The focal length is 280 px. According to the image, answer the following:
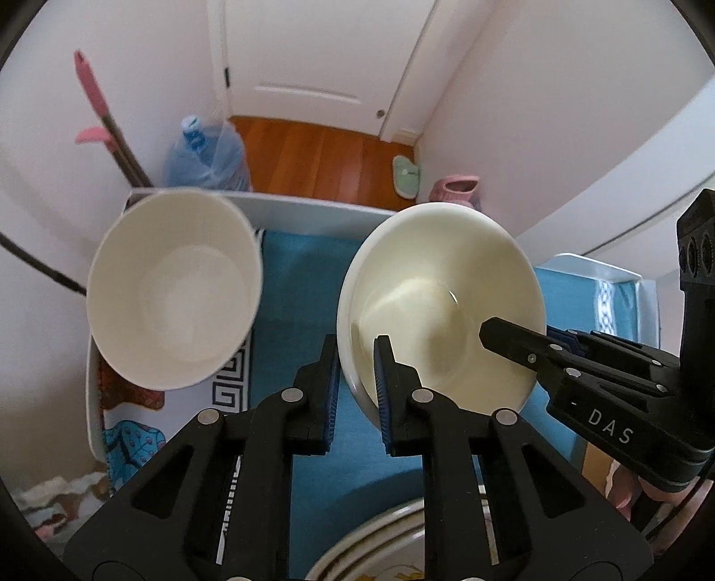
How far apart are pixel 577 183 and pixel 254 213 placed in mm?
504

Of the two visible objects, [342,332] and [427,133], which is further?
[427,133]

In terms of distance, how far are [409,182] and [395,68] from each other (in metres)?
0.507

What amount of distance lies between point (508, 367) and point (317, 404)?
0.369ft

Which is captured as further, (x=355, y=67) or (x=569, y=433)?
(x=355, y=67)

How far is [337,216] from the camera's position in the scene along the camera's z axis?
19.1 centimetres

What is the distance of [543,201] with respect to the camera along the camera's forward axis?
17.18 inches

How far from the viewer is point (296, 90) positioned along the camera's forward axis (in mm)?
997

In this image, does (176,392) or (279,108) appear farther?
(279,108)

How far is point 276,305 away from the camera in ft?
0.586

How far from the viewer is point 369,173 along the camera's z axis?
3.710ft

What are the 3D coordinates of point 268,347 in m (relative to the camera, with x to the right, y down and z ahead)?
(-0.057, 0.044, 0.168)

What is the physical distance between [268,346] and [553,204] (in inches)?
20.74

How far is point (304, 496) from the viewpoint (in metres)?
0.140

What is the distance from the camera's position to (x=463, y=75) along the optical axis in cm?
77.5

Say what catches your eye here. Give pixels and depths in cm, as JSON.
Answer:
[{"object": "wide cream ceramic bowl", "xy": [446, 304], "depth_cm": 16.7}, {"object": "deep white bowl", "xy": [174, 294], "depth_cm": 15.7}]

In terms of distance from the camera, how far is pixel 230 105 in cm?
105.2

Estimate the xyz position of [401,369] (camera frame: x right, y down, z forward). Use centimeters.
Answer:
(1.6, 3.2, 9.4)
